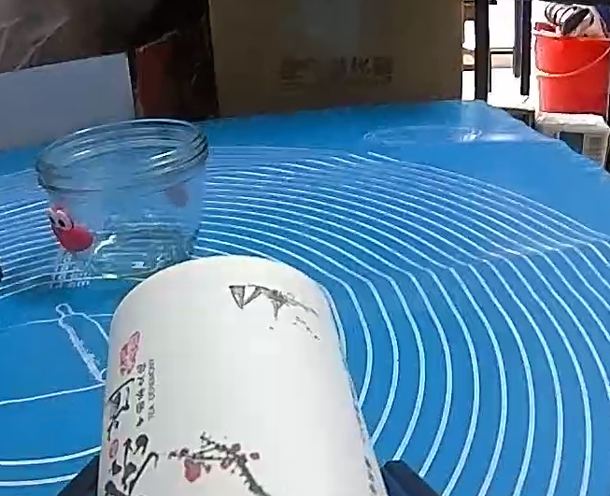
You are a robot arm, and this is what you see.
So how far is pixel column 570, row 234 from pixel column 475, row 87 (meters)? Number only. 0.405
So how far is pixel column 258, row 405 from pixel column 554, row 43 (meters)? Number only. 2.280
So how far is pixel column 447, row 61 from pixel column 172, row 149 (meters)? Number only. 0.395
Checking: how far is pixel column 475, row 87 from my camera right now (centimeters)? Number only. 71.7
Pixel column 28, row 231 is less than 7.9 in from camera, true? Nope.
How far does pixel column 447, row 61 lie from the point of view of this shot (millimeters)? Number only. 649
